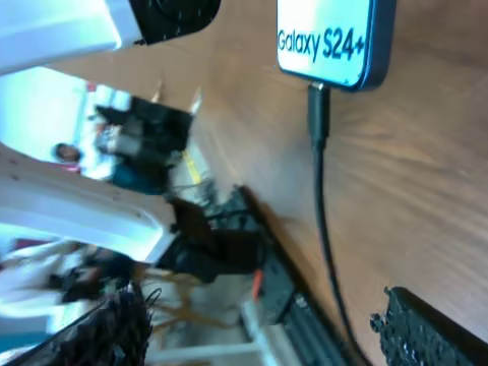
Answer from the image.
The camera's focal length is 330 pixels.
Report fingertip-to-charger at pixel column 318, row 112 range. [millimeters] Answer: 75mm.
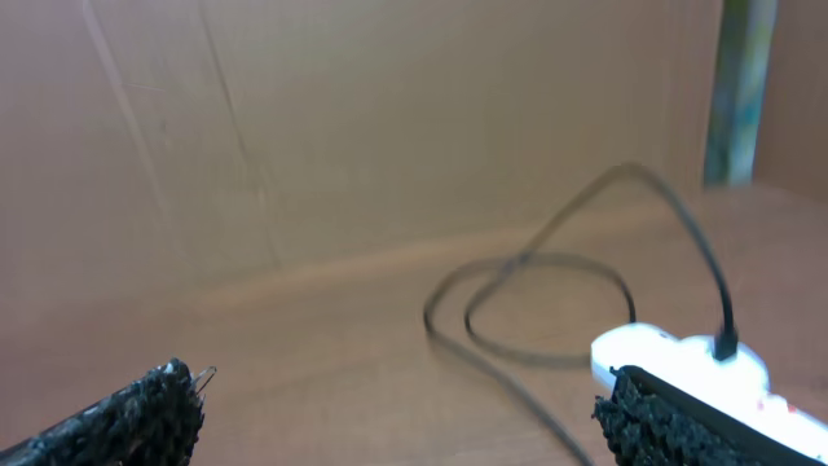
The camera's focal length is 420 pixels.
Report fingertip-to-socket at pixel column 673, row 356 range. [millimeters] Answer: 265mm.
